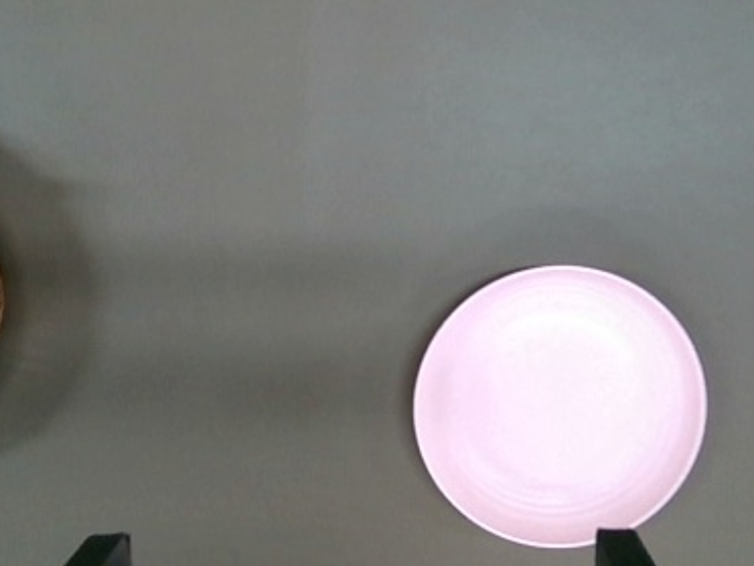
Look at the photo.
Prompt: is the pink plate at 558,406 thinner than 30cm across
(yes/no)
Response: Yes

